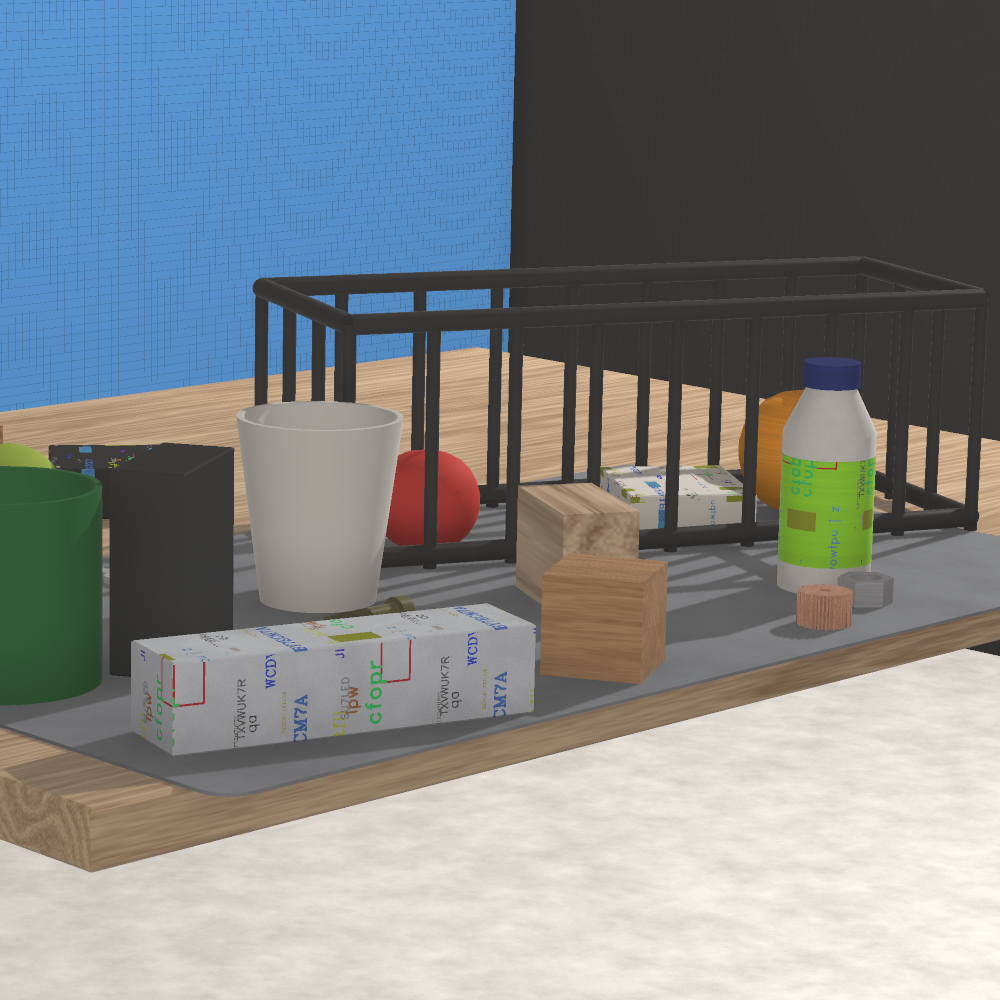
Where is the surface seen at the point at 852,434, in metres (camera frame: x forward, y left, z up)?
(1.836, -0.185, 0.034)

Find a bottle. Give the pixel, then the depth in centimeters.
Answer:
(826,478), 183.8 centimeters

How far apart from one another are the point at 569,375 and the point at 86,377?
280.3cm

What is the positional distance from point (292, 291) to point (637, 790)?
2.322 meters

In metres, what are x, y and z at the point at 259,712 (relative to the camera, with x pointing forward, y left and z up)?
(1.536, 0.105, -0.093)

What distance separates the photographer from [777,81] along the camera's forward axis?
500.5 cm

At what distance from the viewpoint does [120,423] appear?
2.306 meters

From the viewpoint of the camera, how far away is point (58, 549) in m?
1.594

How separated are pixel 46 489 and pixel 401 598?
0.651 feet

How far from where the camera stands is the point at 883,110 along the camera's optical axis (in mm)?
4886

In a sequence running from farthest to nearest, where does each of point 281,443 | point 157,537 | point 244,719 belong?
point 281,443 > point 157,537 > point 244,719

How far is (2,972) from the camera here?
350.2 cm

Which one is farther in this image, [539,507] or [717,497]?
[717,497]

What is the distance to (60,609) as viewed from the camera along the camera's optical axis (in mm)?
1601

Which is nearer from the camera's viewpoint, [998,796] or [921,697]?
[998,796]

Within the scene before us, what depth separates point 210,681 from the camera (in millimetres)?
1522

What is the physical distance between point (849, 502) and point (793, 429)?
4.8cm

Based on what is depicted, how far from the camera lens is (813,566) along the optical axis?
1848 mm
